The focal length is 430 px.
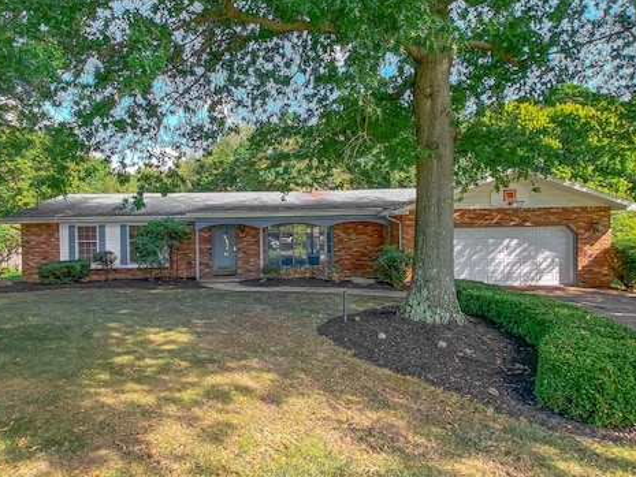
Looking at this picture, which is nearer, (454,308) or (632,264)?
(454,308)

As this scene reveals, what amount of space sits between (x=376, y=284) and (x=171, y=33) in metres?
9.63

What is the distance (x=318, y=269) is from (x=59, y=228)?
30.4 ft

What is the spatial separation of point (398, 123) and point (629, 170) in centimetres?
1241

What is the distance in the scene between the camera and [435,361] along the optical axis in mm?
5488

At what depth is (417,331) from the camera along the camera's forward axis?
6389mm

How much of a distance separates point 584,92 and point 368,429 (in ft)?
23.8

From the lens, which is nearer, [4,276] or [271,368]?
[271,368]

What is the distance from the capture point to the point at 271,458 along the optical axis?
3.31 m

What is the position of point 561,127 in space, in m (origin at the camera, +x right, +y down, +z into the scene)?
(4.36, -1.99, 7.69)

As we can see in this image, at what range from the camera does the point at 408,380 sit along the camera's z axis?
197 inches

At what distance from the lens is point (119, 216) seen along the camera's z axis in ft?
48.6

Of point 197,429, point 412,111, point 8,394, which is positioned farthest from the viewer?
point 412,111

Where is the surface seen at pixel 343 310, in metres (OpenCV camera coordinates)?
(0.49, 1.38, 8.12)

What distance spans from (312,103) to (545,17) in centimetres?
441

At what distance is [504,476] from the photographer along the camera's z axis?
3.11 metres

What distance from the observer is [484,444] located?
3571 mm

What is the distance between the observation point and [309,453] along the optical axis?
3400mm

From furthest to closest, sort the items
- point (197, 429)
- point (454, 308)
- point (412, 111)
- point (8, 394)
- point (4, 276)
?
point (4, 276) → point (412, 111) → point (454, 308) → point (8, 394) → point (197, 429)

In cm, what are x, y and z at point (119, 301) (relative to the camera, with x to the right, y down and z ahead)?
(-493, 156, 1051)

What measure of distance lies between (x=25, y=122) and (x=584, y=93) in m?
11.1

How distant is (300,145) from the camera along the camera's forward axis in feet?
28.3

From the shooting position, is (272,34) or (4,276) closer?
(272,34)
